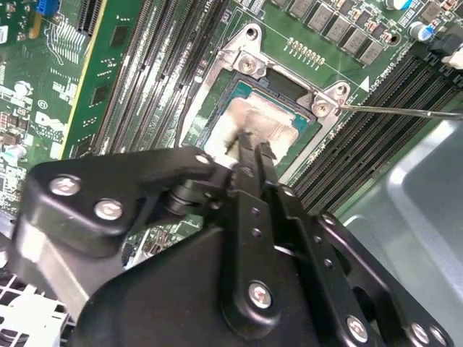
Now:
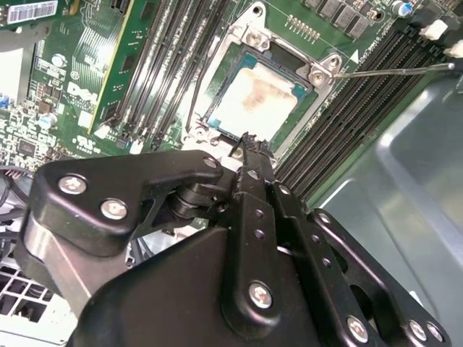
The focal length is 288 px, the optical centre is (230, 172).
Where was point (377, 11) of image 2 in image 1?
[392, 34]
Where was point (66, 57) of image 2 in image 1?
[32, 84]
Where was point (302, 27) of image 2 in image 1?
[304, 52]
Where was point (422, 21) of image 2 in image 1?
[446, 48]
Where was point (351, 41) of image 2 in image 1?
[361, 67]
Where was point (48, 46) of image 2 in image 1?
[9, 72]
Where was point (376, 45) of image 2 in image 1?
[390, 71]
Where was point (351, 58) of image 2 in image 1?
[360, 85]
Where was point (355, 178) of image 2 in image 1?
[361, 215]
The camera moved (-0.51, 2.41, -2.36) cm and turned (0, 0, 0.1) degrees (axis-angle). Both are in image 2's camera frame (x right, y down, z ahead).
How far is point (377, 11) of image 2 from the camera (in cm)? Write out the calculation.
Same point in image 1: (392, 34)
Lens distortion: small
Corrected for the turn = (392, 34) rotated by (0, 0, -0.1) degrees = (392, 34)
Parallax in y = 34 − 11 = 23 px
Pixels from centre = 34 − 172 = -138 px
Depth = (focal length × move down − pixels from centre × move ahead) ÷ parallax = (288 × 2.41 − (-138) × (-2.36)) ÷ 23 = (694.08 − 325.68) ÷ 23 = 368.4 ÷ 23 = 16.0 cm
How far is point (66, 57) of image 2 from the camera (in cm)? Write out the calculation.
Same point in image 1: (32, 84)
Lens distortion: small
Corrected for the turn = (32, 84) rotated by (0, 0, -0.1) degrees = (32, 84)
Parallax in x = 32 − 66 = -34 px
Pixels from centre = 32 − 230 = -198 px
Depth = (focal length × move right − pixels from centre × move ahead) ÷ parallax = (288 × (-0.51) − (-198) × (-2.36)) ÷ (-34) = (-146.88 − 467.28) ÷ (-34) = -614.16 ÷ (-34) = 18.1 cm
